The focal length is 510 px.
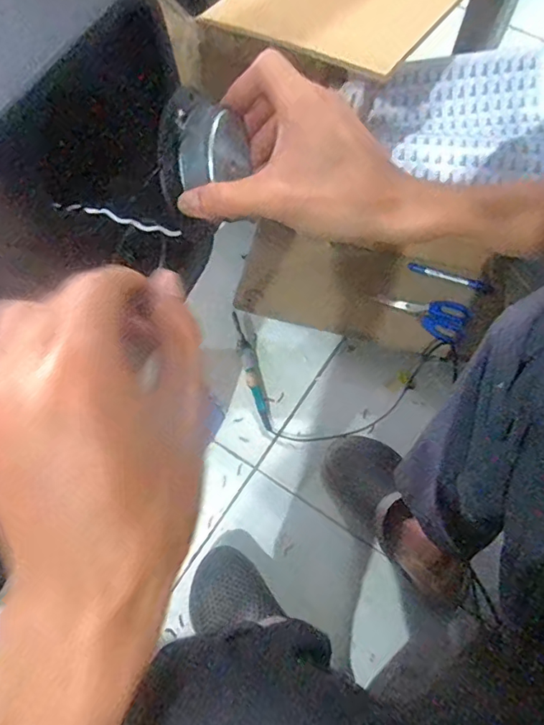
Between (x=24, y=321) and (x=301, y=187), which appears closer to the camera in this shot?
(x=24, y=321)

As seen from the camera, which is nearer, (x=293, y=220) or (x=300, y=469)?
(x=293, y=220)

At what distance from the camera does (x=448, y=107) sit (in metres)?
0.695

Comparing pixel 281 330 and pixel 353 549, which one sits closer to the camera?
pixel 353 549

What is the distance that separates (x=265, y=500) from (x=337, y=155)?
546 millimetres

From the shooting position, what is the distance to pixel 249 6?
704 millimetres

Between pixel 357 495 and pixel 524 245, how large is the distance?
19.62 inches

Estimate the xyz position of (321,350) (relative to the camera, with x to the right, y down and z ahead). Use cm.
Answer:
(8.0, -1.9, 82.6)

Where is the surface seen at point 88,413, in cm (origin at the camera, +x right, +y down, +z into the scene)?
(-5.5, 1.5, 15.4)

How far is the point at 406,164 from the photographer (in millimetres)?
621

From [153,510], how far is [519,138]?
2.177ft

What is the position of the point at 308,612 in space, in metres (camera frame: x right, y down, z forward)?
(0.048, 0.328, 0.674)

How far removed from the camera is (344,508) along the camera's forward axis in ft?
2.404

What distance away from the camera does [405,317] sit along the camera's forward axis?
75.9 cm

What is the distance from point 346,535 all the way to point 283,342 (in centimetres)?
31.1

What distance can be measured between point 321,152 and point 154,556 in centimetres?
22.5

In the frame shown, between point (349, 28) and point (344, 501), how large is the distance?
68.5 centimetres

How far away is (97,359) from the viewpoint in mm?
160

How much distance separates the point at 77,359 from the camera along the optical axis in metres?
0.155

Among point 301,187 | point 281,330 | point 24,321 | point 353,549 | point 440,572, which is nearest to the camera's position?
point 24,321

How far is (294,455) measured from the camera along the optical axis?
75.4cm

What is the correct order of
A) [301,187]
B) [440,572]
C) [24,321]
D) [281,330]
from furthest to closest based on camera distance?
[281,330] → [440,572] → [301,187] → [24,321]

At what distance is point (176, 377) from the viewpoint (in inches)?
7.29
